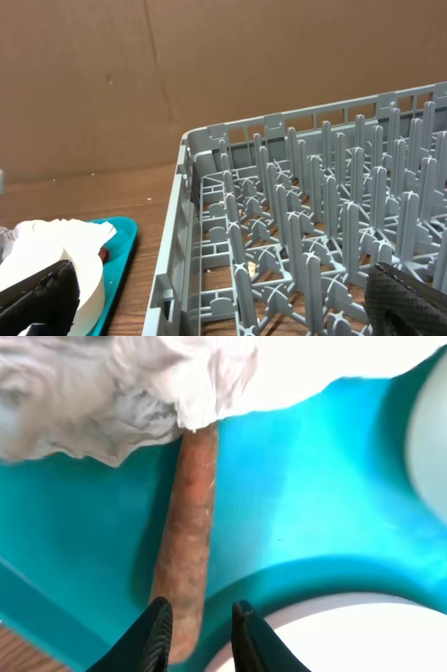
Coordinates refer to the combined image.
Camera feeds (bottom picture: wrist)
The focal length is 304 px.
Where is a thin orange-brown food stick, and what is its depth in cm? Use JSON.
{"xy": [188, 542], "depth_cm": 12.7}
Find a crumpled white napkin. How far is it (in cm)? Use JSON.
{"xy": [110, 392], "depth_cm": 9.4}
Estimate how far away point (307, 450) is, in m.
0.136
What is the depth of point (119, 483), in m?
0.137
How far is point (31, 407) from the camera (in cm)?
10.5
